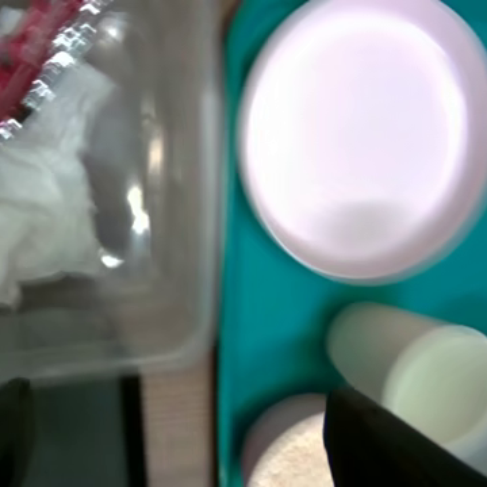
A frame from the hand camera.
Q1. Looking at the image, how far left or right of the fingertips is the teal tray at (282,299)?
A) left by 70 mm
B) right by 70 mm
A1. B

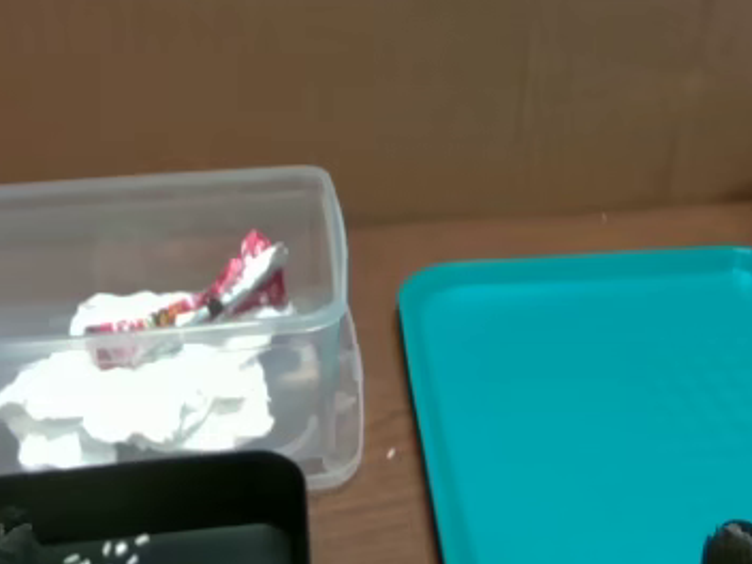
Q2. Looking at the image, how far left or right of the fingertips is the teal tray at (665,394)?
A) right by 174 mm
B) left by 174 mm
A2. A

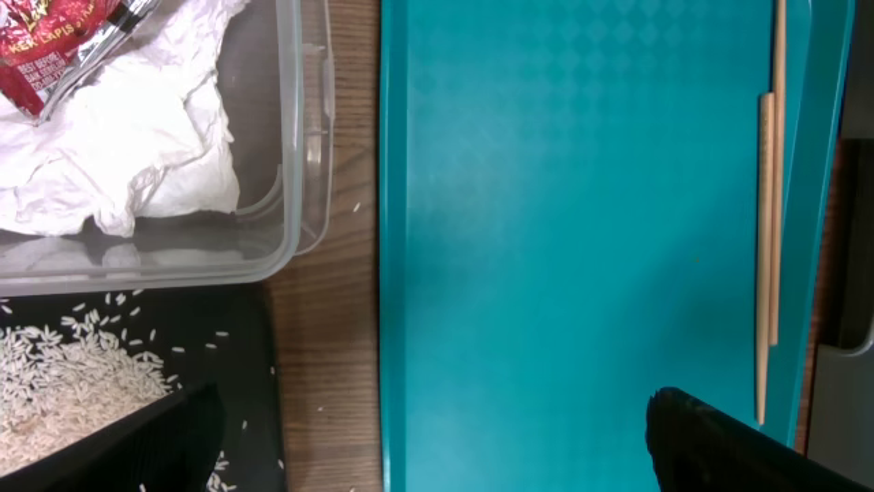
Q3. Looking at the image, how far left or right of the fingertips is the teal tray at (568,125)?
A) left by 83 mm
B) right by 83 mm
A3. B

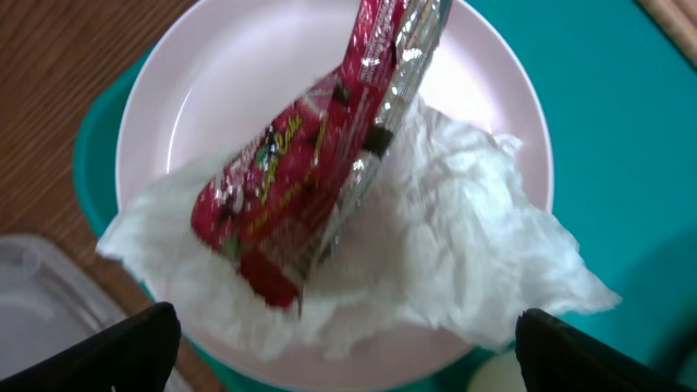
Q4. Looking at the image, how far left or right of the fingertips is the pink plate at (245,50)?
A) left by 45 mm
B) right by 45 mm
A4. A

